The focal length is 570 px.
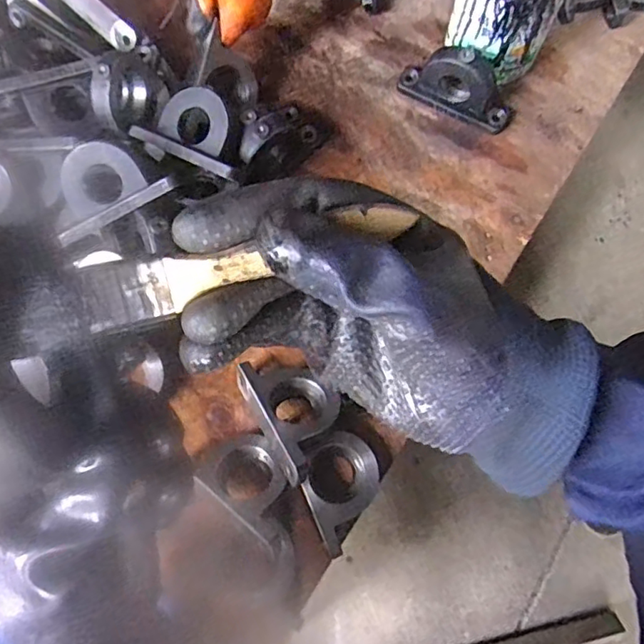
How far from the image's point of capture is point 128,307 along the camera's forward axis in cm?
19.4

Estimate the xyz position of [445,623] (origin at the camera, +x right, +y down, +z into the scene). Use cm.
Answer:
(15.5, 37.8, 72.9)

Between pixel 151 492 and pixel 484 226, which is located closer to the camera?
pixel 151 492

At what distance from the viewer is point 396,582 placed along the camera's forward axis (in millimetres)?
744

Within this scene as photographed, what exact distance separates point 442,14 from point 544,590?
769mm

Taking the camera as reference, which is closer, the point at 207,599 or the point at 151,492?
the point at 151,492

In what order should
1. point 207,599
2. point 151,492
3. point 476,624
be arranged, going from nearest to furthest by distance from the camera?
1. point 151,492
2. point 207,599
3. point 476,624

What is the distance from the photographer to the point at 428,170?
74.5cm

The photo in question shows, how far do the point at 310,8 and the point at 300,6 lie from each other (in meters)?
0.015

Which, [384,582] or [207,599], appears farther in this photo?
[384,582]

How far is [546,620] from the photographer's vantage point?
0.696m

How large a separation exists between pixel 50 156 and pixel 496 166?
557 mm

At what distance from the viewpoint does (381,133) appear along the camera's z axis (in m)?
0.760

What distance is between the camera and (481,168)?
2.428 ft

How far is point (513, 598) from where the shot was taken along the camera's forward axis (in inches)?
28.10

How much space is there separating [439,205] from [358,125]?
0.512ft

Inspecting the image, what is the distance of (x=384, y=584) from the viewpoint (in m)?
0.744

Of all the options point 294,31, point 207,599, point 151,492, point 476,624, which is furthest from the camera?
point 294,31

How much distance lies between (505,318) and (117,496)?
0.531 ft

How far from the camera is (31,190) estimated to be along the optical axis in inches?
26.82

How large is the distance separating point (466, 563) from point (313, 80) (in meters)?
0.671

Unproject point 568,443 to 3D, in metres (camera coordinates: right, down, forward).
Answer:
(0.091, 0.044, 0.212)

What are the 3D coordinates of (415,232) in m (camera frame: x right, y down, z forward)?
(0.036, -0.034, 0.216)
